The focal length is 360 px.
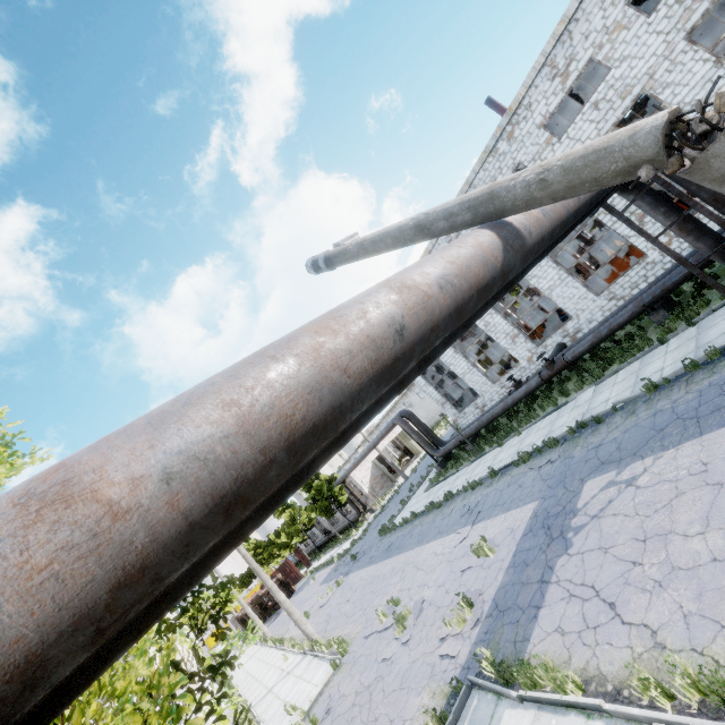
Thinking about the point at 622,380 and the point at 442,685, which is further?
the point at 622,380

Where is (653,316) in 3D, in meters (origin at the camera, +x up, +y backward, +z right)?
(1.82, -14.37, 11.52)

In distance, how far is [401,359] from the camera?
2.06 m

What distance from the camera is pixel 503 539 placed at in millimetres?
11039

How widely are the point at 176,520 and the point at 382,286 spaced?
1.64 m

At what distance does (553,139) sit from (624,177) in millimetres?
18783

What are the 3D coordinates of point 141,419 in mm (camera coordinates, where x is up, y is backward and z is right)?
(-215, -1360, -831)

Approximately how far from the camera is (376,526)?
103 feet

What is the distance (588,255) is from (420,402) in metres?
35.3

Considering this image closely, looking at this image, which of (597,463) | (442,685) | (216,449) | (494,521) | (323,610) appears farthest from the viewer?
(323,610)

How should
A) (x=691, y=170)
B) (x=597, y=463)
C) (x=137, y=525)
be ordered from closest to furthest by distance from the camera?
(x=137, y=525) < (x=691, y=170) < (x=597, y=463)

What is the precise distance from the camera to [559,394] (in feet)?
58.0

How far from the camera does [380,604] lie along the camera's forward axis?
50.8ft

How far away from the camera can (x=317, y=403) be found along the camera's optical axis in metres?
1.62

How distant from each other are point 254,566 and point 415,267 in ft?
69.1

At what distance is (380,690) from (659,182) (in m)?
14.8

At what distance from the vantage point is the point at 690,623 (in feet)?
16.1

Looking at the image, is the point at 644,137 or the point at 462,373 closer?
the point at 644,137

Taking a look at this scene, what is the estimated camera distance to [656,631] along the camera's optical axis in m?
5.20

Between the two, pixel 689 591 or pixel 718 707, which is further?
pixel 689 591

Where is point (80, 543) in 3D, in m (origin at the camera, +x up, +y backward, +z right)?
(-0.52, -1.04, -0.81)

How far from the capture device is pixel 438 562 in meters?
13.8

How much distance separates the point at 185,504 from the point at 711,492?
854cm
